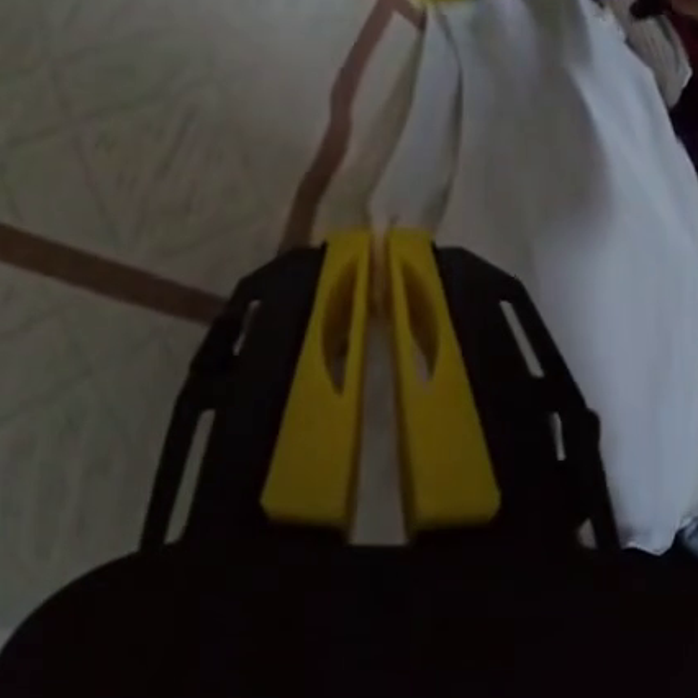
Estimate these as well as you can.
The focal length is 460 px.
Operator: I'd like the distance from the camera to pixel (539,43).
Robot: Around 291 millimetres.
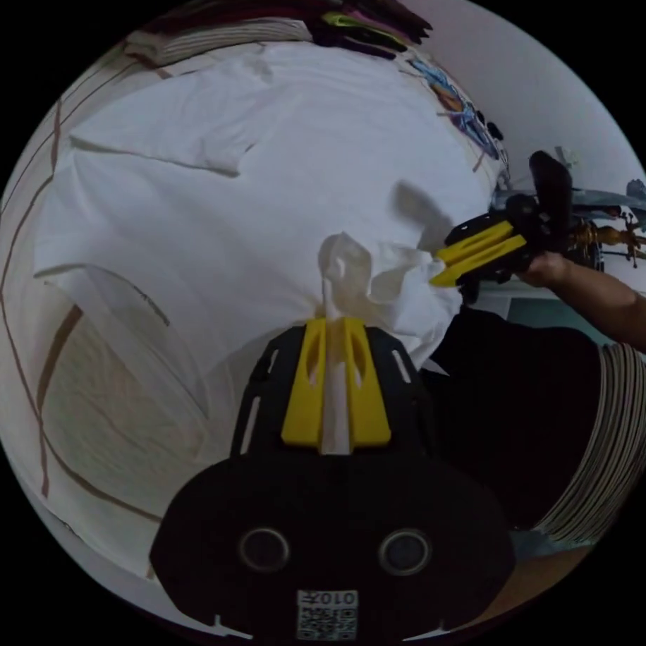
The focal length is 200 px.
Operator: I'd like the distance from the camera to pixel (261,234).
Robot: Around 151 millimetres.
